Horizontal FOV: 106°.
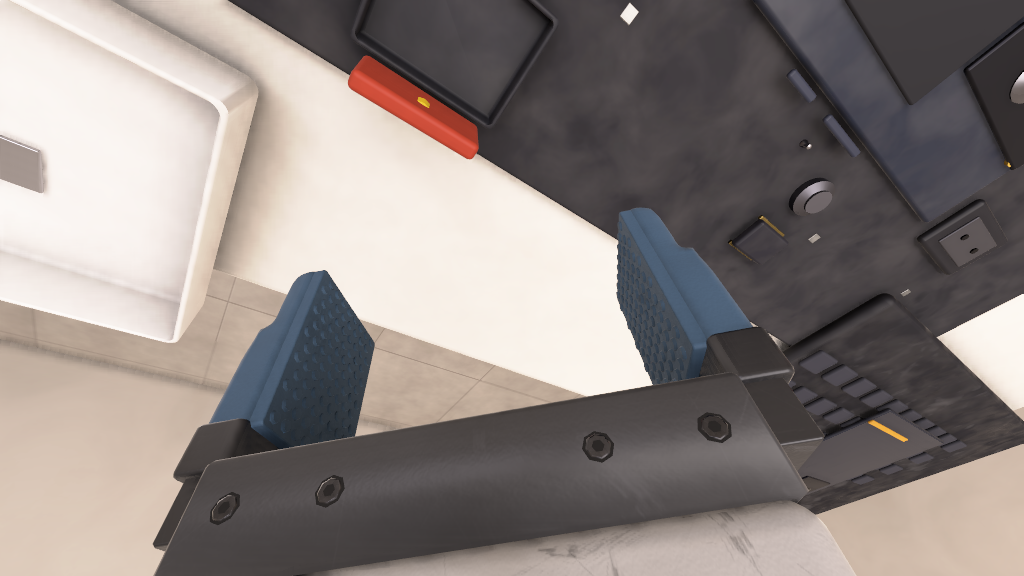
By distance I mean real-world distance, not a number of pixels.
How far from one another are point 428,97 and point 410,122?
26 mm

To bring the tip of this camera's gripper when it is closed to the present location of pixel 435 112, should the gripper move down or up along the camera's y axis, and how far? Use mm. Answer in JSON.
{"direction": "up", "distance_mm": 89}

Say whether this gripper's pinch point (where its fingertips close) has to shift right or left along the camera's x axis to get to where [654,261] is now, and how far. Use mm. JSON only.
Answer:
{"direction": "right", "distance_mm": 46}

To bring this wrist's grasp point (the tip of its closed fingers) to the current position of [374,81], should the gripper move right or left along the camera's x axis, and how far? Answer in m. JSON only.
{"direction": "left", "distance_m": 0.054}

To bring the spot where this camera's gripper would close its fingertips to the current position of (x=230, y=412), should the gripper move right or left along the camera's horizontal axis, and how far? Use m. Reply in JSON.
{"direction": "left", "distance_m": 0.052}

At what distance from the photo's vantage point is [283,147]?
267mm

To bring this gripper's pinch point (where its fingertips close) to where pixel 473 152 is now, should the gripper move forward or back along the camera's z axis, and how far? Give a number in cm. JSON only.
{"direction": "forward", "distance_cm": 7.4}

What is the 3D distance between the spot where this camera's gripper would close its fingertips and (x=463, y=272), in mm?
230

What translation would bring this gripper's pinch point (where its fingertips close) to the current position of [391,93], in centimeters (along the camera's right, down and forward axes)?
(-4.7, -9.1, 5.2)

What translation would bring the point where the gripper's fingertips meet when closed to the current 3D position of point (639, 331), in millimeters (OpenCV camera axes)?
(48, 14, -15)

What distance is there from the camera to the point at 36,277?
284 millimetres

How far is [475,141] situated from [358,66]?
0.208 ft

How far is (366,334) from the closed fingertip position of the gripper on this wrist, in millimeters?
46

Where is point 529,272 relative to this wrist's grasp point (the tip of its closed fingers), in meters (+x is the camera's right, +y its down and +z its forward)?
(0.026, -0.013, 0.234)

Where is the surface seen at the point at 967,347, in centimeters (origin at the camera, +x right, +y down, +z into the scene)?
(62.1, 8.1, 52.8)

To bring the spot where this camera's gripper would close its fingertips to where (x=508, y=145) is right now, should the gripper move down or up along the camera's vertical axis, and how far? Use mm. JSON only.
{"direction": "up", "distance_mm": 98}

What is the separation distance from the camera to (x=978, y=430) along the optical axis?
0.663 metres

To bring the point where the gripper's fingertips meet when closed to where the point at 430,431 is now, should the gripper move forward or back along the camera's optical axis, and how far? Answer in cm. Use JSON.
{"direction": "back", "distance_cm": 6.5}

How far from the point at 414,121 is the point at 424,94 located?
26 millimetres

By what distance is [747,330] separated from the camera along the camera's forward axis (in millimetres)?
76
